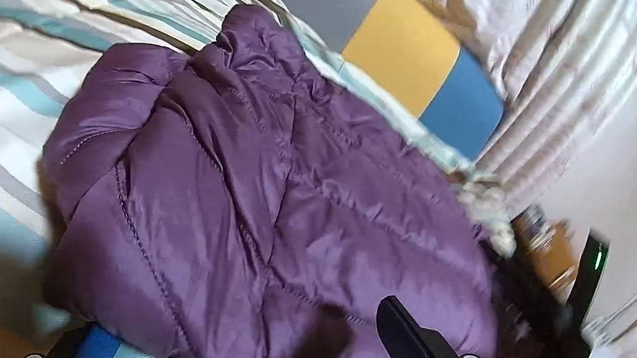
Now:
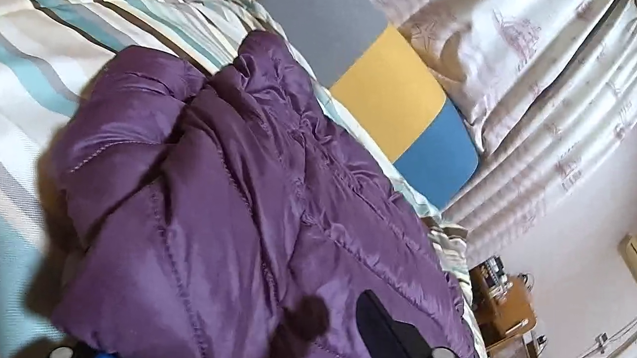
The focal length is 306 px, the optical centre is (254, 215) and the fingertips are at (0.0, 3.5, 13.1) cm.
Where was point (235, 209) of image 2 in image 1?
[202, 175]
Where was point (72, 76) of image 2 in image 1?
[65, 83]
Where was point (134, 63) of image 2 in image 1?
[116, 59]
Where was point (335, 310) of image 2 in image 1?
[330, 266]
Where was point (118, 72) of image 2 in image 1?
[99, 70]
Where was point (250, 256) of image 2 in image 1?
[220, 217]
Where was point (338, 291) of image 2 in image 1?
[332, 246]
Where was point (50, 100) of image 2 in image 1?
[47, 108]
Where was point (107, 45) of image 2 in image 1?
[97, 48]
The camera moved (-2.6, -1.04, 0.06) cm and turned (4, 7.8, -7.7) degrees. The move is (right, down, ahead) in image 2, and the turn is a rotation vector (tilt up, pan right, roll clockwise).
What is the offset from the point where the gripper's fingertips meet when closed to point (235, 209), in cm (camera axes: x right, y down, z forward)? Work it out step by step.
Same point in image 1: (202, 175)
Lens distortion: small
Without the rotation = (202, 175) rotated by (-4, -7.8, 7.7) degrees = (163, 186)
Shift in x = 163 - 235 = -72 px
Pixels from centre = 163 - 254 = -91 px
Depth = (focal length · move right - pixels from centre · move ahead) / shift = (306 · (-2.6) - (-91) · 0.06) / (-72) = (-795.6 - (-5.46)) / (-72) = -790.14 / (-72) = 11.0 cm
Right of the camera = (x - centre x) · depth / focal length = (235 - 254) · 11.0 / 306 = -0.7 cm
Down from the camera = (y - centre y) · depth / focal length = (209 - 215) · 11.0 / 306 = -0.2 cm
From the fingertips = (right, down, depth) - fingertips = (-0.7, -0.2, 11.0) - (0.0, 3.5, 13.1) = (-0.7, -3.7, -2.1) cm
If I closed now, would that point be between the fingertips? no
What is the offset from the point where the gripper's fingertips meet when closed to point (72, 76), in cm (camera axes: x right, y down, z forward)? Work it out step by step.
Same point in image 1: (65, 83)
Lens distortion: too large to triangulate
Depth by eye ≈ 16.7 cm
Right of the camera ≈ -12.4 cm
Down from the camera ≈ -9.5 cm
From the fingertips = (right, down, depth) - fingertips = (-12.4, -9.5, 16.7) - (0.0, 3.5, 13.1) = (-12.4, -13.0, 3.6) cm
If I closed now, would that point be between the fingertips? no
